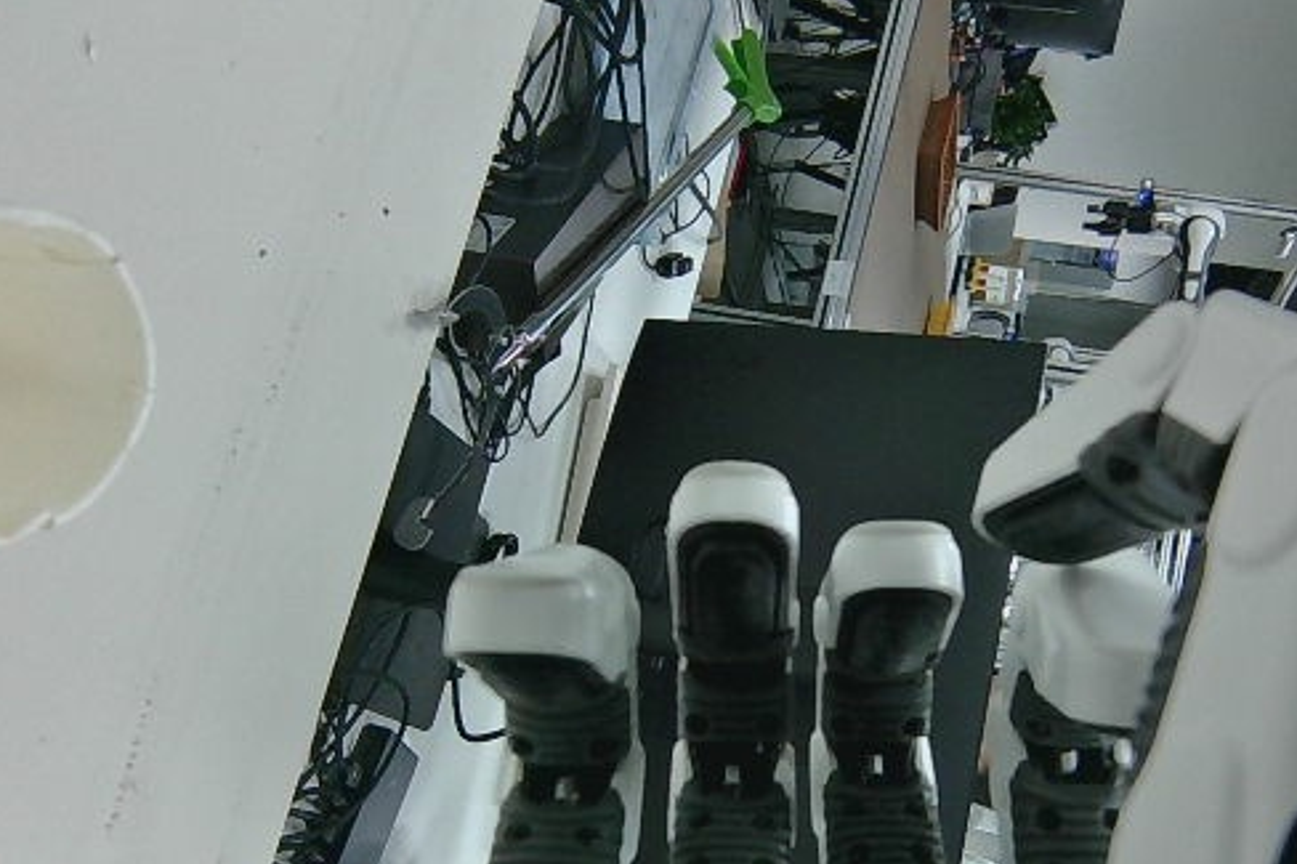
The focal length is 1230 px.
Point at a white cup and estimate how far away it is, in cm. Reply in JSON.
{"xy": [27, 357], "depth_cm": 30.1}
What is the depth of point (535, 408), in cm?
105.0
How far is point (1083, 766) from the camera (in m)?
0.18
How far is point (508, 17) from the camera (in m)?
0.70
